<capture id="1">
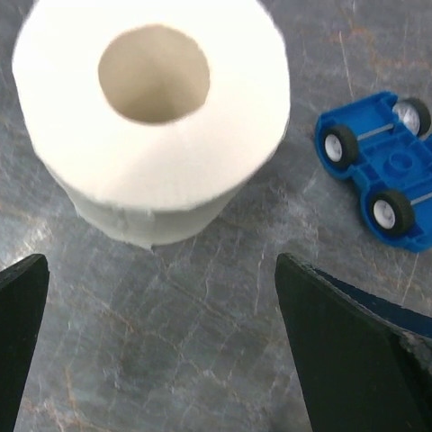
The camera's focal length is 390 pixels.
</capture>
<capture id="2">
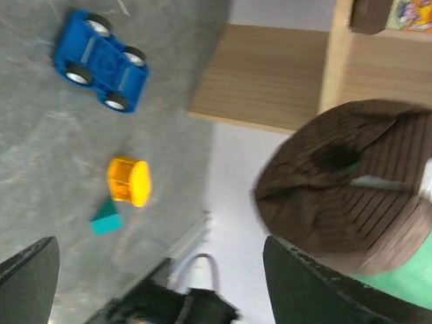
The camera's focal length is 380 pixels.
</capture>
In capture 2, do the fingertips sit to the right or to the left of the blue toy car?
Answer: right
